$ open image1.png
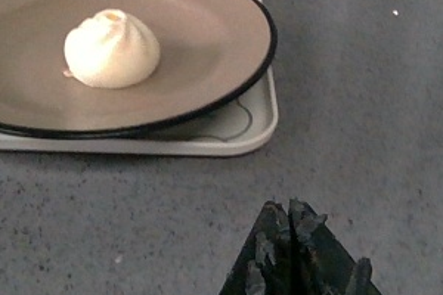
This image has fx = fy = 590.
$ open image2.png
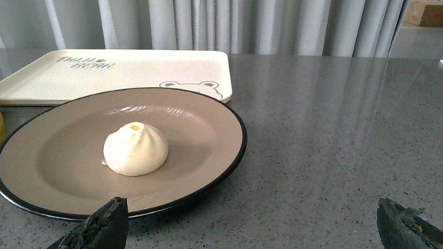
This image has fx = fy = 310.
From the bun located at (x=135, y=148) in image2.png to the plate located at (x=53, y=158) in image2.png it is 0.09 m.
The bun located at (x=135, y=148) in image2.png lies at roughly 0.27 m from the camera.
